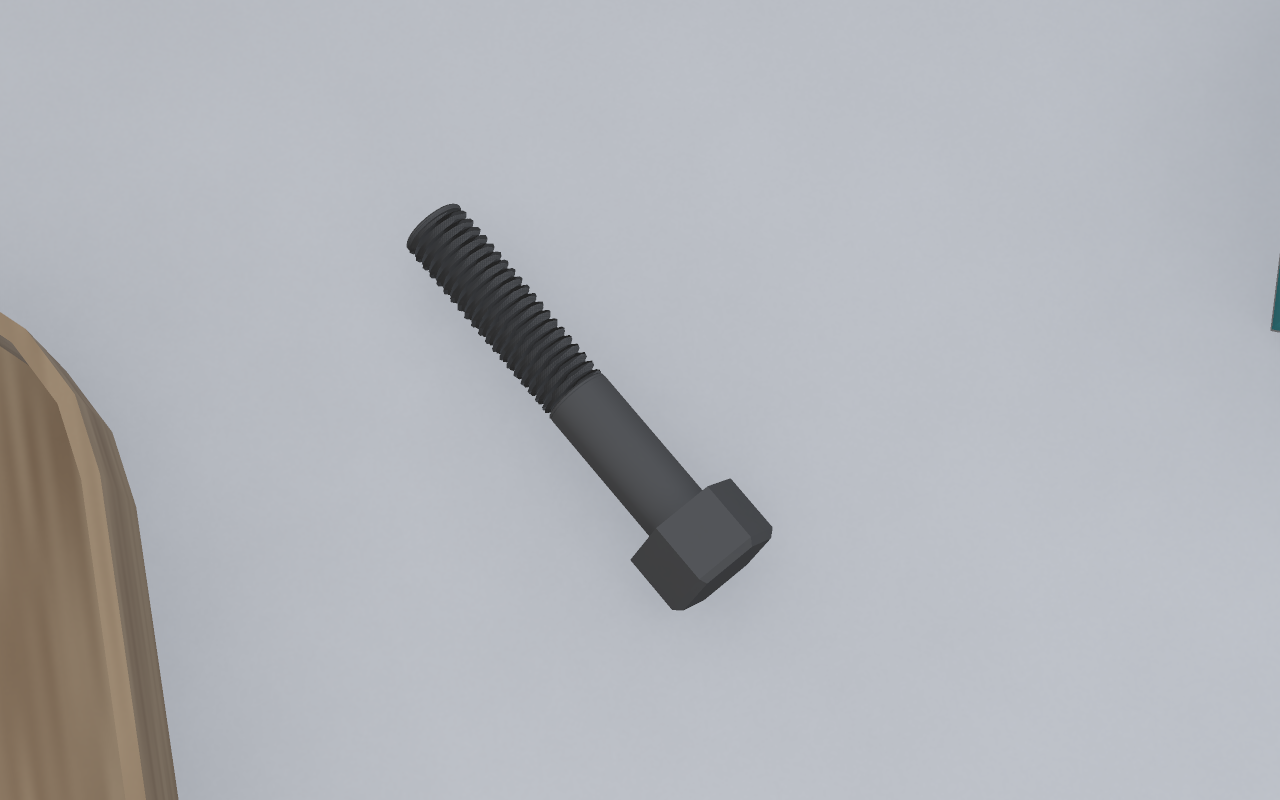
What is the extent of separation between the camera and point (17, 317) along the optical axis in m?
0.306

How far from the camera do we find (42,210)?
0.310m

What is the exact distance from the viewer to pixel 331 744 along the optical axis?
0.953 feet

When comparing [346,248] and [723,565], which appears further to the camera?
[346,248]

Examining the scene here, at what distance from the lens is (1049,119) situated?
314mm

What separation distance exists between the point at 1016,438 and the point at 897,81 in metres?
0.057

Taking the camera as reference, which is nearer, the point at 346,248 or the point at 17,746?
the point at 17,746

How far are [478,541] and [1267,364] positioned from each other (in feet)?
0.381

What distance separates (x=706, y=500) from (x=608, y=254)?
4.5 centimetres

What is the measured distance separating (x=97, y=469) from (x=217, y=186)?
0.173 ft

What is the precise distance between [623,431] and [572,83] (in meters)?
0.059

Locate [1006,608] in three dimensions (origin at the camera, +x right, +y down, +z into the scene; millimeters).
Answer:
(51, 29, 296)

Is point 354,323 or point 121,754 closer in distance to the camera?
point 121,754

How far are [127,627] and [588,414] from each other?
6.7 centimetres

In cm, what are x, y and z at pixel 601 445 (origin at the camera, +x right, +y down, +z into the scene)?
(-0.5, 0.6, 28.9)

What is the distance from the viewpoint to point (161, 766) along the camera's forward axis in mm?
281

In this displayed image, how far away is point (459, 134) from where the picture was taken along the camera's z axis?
31.3 centimetres

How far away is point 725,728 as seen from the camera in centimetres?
29.1

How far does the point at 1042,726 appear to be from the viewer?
0.956 feet

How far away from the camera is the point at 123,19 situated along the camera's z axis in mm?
318

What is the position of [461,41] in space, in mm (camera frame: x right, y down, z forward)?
(-27, -54, 317)
